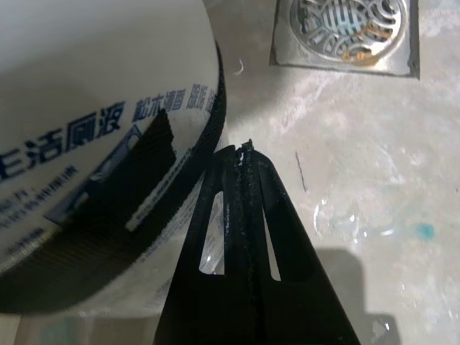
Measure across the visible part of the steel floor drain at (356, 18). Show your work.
Physical span ≈ 11.1 cm
Endpoints: (275, 18), (418, 18)
Apparent span = 418 - 275 = 143 px
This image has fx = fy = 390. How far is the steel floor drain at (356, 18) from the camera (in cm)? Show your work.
Depth = focal length * physical span / apparent span = 390 * 11.1 / 143 = 30.3 cm
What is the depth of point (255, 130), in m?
0.28
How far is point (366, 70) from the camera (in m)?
0.29
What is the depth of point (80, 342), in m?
0.24
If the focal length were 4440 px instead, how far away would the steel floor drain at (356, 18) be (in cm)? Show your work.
Depth = focal length * physical span / apparent span = 4440 * 11.1 / 143 = 344.6 cm
